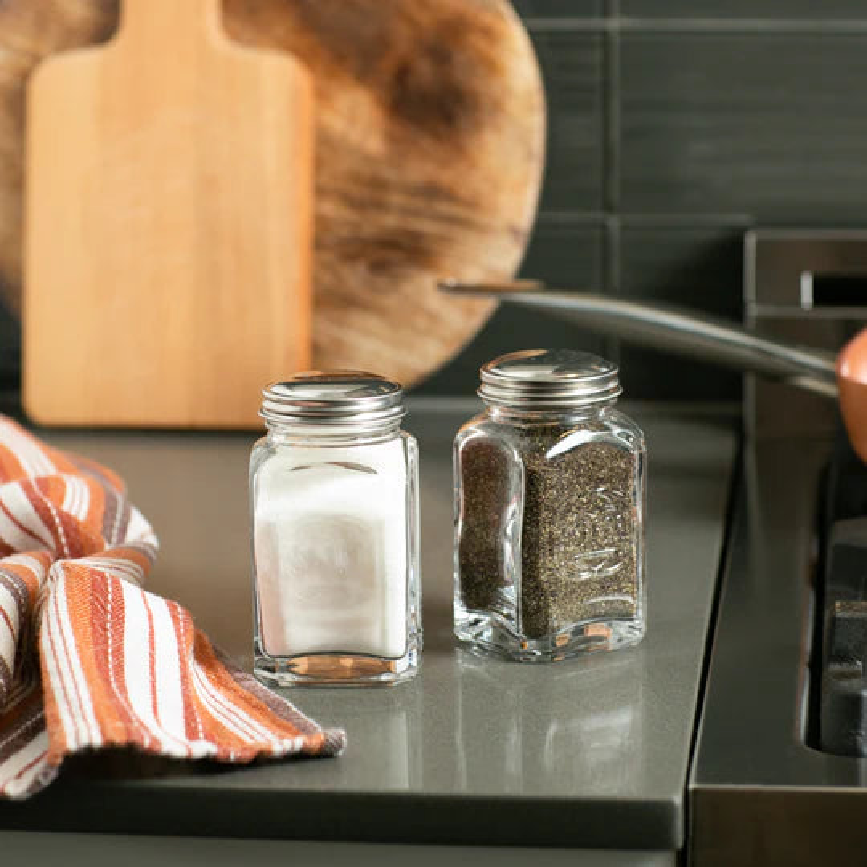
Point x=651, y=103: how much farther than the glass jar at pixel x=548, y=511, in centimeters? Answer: approximately 40.1 cm
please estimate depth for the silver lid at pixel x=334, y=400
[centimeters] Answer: approximately 79.3 cm
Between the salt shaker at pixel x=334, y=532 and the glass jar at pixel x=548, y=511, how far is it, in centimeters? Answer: approximately 7.0 cm
